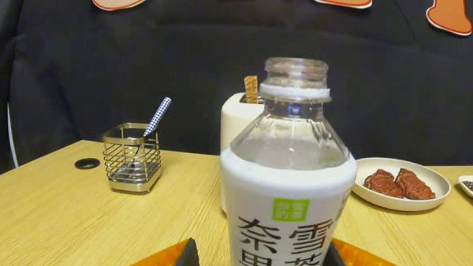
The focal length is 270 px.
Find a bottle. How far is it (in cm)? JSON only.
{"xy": [289, 166], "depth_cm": 8.8}
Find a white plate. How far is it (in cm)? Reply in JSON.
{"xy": [370, 164], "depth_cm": 47.0}
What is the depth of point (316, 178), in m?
0.09
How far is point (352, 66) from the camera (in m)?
0.54
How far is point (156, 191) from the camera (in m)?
0.35
